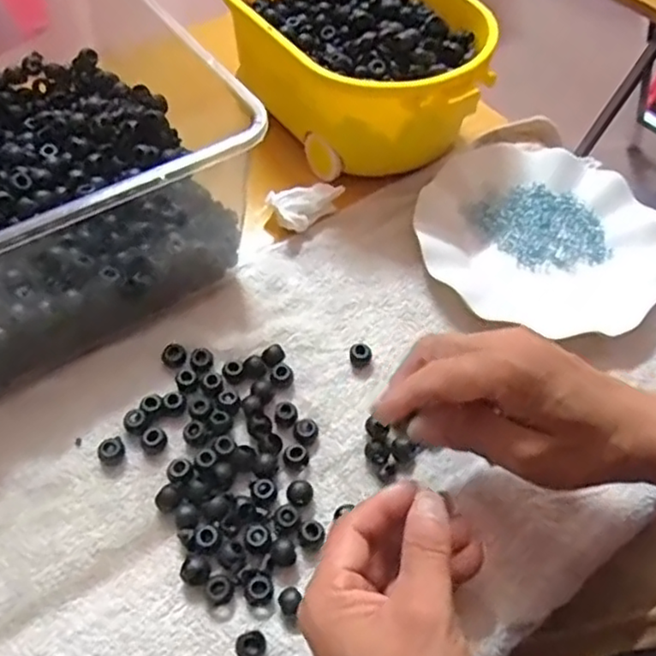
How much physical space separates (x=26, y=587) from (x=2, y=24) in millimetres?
1593

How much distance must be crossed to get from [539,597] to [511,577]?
0.055 feet

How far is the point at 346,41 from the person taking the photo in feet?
1.741

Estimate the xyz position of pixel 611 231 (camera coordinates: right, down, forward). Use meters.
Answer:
(0.218, -0.074, 0.506)

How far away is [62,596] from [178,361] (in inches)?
5.89

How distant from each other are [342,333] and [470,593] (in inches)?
7.25

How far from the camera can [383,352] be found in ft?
1.463

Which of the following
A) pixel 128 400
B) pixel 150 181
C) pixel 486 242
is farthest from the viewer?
pixel 486 242

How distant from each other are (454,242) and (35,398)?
1.044 feet

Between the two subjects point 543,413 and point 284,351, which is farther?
point 284,351

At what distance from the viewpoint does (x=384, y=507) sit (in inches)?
12.98

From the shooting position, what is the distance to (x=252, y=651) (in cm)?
33.4

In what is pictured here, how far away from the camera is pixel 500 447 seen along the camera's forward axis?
1.047 ft

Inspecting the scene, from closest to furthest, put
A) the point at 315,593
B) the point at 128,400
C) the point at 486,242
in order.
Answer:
the point at 315,593 < the point at 128,400 < the point at 486,242

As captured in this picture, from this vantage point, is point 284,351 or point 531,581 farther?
point 284,351

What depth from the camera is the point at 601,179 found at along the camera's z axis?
1.751ft

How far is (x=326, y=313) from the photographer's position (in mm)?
464

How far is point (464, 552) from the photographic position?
1.105ft

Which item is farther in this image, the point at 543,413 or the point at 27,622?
the point at 27,622

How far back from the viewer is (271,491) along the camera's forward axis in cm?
37.7

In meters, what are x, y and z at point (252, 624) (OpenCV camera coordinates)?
(-0.040, 0.156, 0.345)

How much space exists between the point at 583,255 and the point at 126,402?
1.125ft

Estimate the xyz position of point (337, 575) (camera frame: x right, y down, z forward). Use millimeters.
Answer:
(5, 113, 301)
